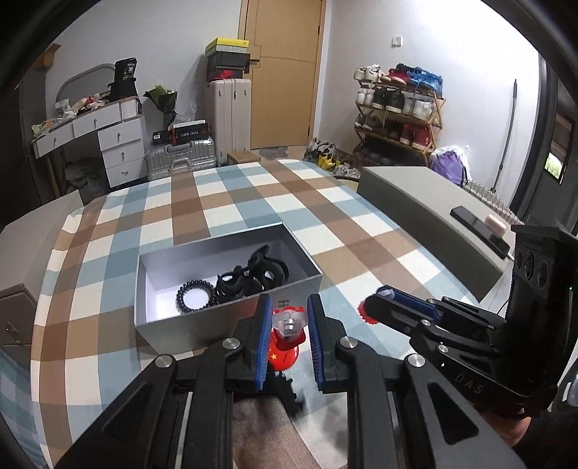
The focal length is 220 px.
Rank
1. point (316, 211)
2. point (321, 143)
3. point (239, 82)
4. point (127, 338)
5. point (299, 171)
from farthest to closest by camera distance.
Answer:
point (321, 143), point (239, 82), point (299, 171), point (316, 211), point (127, 338)

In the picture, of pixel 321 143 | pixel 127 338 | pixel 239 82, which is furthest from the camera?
pixel 321 143

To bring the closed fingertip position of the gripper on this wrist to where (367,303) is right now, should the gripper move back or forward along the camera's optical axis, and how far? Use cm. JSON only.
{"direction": "forward", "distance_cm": 2.3}

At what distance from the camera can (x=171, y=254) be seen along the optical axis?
229mm

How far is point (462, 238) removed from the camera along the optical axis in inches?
12.84

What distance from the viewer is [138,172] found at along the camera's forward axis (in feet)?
4.25

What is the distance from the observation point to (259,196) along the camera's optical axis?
458mm

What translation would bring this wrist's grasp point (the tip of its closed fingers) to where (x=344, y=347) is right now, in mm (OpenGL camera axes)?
(21, -3, 54)

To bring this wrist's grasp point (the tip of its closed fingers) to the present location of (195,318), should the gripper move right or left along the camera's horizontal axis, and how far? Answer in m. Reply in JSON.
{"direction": "left", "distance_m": 0.079}

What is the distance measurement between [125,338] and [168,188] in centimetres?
39.2

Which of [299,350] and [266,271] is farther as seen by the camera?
[266,271]

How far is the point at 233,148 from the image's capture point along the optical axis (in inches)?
60.96

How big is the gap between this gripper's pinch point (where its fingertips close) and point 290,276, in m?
0.14

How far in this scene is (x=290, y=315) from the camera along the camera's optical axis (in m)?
0.12

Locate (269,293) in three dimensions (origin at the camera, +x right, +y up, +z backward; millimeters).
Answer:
(-18, -40, -192)

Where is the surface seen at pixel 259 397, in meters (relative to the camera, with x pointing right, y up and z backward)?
(-0.027, -0.139, -0.170)

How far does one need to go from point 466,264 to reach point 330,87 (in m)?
2.37

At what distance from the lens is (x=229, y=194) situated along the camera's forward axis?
0.46 metres

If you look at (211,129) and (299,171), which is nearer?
(299,171)

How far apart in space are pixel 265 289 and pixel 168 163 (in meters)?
1.33

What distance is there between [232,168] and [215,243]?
0.40 m

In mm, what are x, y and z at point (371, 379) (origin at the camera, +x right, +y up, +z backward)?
(26, -43, -59)

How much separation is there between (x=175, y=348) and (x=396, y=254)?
0.34 m

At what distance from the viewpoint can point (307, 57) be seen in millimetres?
1692

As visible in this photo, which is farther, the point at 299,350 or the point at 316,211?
the point at 316,211

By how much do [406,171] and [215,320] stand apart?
623mm

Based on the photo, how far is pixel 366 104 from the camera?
1.30m
